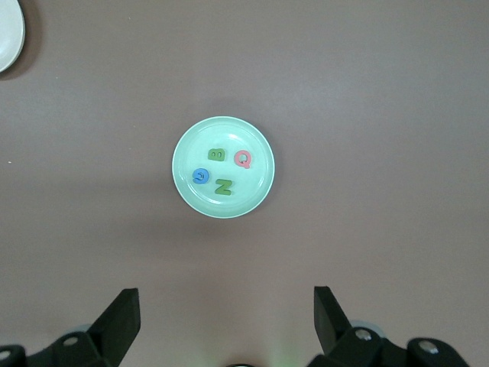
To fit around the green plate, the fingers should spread 197 millimetres.
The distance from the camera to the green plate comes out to 592 millimetres.
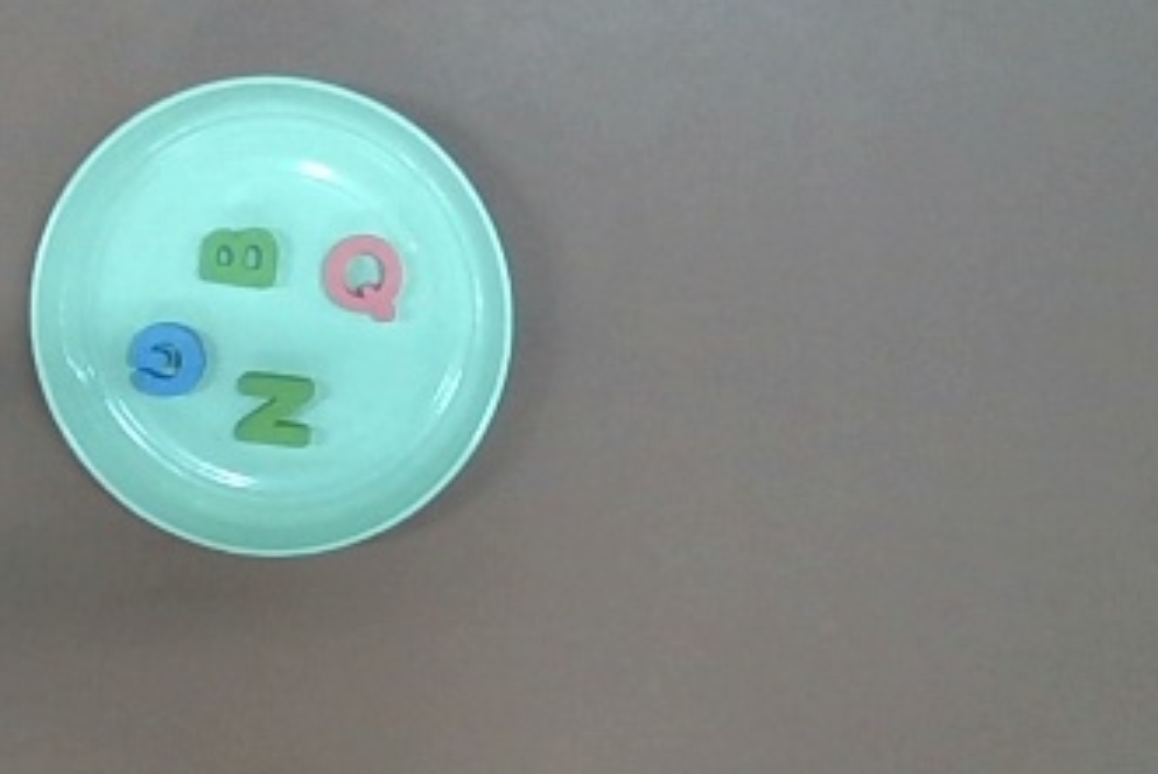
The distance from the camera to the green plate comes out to 573 millimetres.
